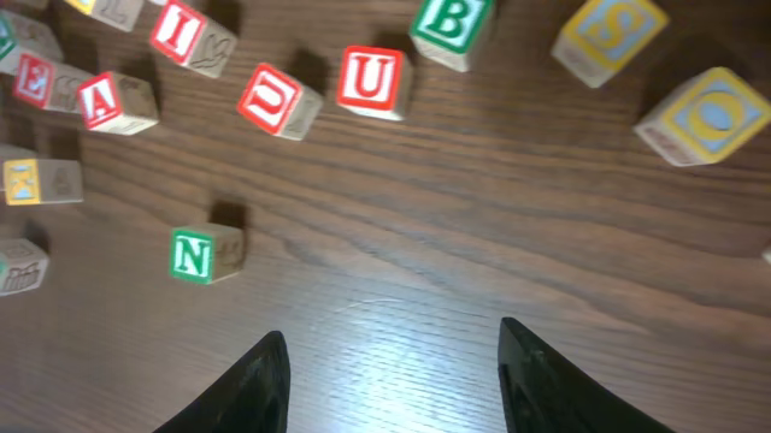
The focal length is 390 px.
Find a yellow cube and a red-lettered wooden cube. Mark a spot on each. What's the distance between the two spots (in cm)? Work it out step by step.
Yellow cube: at (713, 113), depth ≈ 15.9 cm
Red-lettered wooden cube: at (280, 104), depth ≈ 20.9 cm
Difference across the image ≈ 19.2 cm
Depth difference = 20.9 − 15.9 = 5.0 cm
Total distance = √(difference across the image² + depth difference²) = √(19.2² + 5.0²) = 19.8 cm
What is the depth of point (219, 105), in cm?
25.3
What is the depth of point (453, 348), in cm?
22.5
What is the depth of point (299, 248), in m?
0.246
